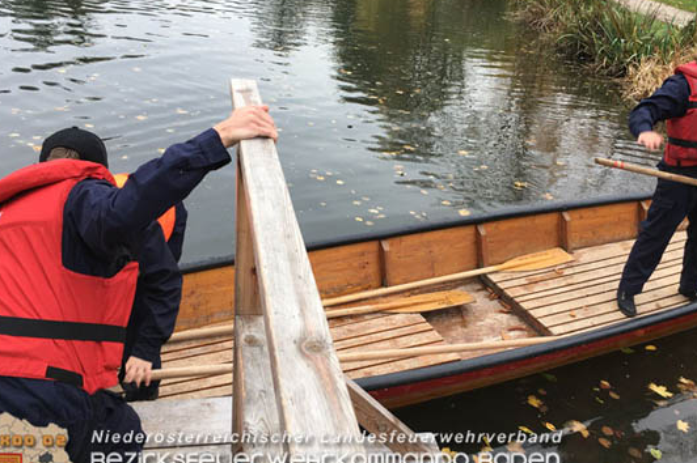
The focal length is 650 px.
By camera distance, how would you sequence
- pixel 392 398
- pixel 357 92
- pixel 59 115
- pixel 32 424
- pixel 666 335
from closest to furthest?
pixel 32 424
pixel 392 398
pixel 666 335
pixel 59 115
pixel 357 92

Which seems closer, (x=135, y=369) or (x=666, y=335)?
(x=135, y=369)

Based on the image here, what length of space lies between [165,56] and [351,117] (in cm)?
453

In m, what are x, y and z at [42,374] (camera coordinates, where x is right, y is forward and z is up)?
(-0.94, 2.00, -0.44)

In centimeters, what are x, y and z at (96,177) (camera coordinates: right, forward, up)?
(-85, 220, 18)

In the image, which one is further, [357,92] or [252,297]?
[357,92]

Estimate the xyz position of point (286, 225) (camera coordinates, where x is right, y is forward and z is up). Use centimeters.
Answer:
(-18, 192, 2)

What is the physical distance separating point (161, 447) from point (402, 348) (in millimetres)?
2425

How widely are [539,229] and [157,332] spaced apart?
191 inches

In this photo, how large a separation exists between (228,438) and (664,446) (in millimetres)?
3756

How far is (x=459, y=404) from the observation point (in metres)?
5.02

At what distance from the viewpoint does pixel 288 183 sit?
351 inches

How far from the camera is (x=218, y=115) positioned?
35.5ft

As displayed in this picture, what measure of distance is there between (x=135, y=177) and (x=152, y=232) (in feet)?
2.08

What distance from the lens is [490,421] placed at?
5.01 meters

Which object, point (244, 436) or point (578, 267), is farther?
point (578, 267)

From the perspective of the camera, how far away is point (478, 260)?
6.34 meters

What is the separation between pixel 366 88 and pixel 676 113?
8686 mm

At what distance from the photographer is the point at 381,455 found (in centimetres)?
267

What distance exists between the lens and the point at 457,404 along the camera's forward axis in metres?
5.02

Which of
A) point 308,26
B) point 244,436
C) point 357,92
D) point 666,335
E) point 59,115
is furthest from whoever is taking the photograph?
point 308,26

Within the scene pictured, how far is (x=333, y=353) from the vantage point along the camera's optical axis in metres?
1.55

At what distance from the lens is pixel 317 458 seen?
4.15 ft
